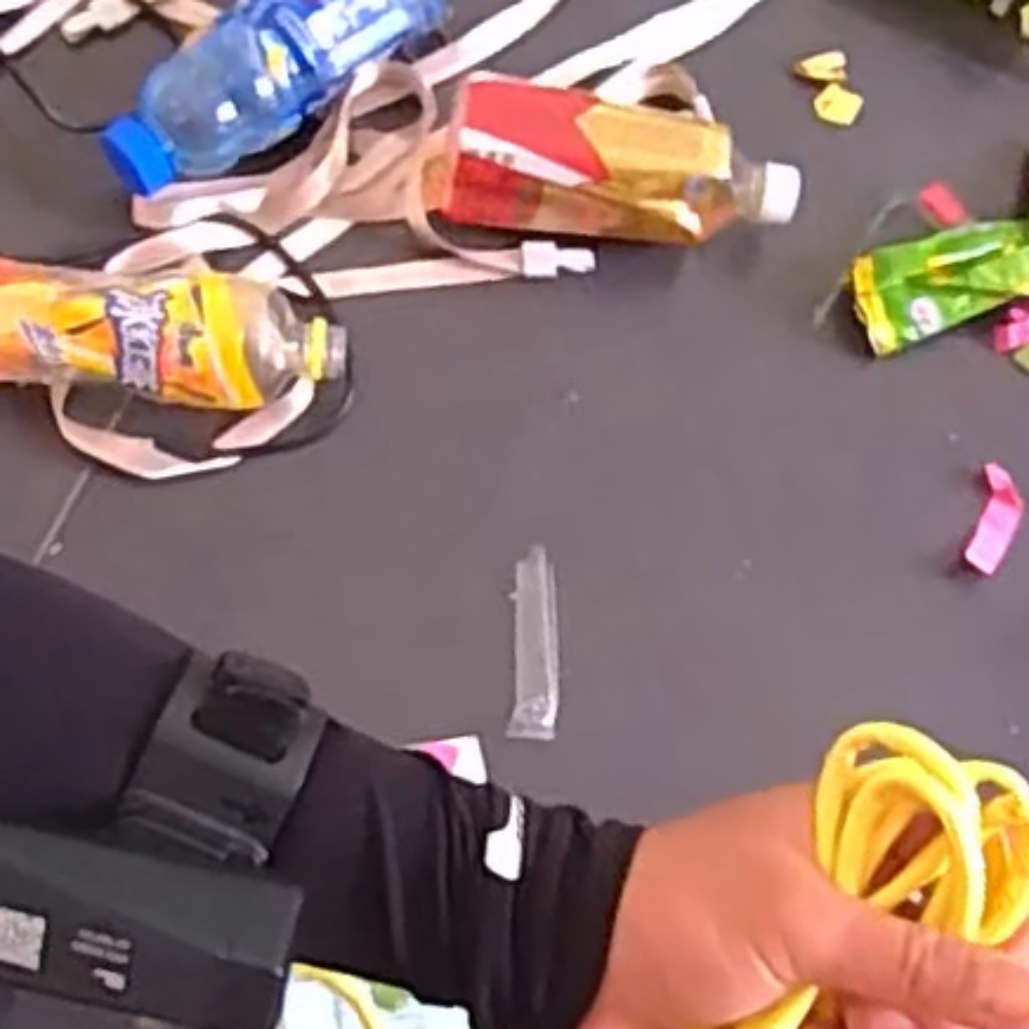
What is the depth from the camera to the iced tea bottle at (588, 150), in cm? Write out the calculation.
Opposite edges: (436, 142), (796, 209)
Real size across the line of sight ≈ 19.0 cm
Apparent size = √((796 - 436)² + (209 - 142)²) = 366 px
Focal length ≈ 1410 px
Depth = focal length × real size / apparent size = 1410 × 19.0 / 366 = 73.2 cm
